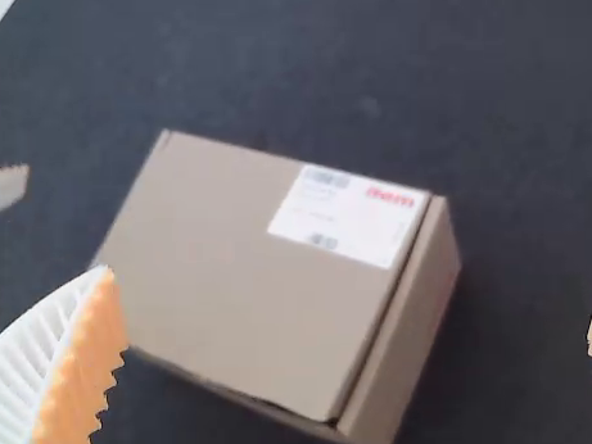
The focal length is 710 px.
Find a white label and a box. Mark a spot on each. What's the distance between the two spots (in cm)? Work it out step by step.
White label: pixel (347, 214), depth ≈ 35.2 cm
Box: pixel (252, 291), depth ≈ 34.0 cm
Offset across the image ≈ 6.0 cm
Depth offset = 35.2 - 34.0 = 1.2 cm
Distance = sqrt(offset across the image^2 + depth offset^2) = sqrt(6.0^2 + 1.2^2) = 6.1 cm
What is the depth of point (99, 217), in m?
0.512
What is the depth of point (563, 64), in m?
0.480
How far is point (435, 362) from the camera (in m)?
0.395
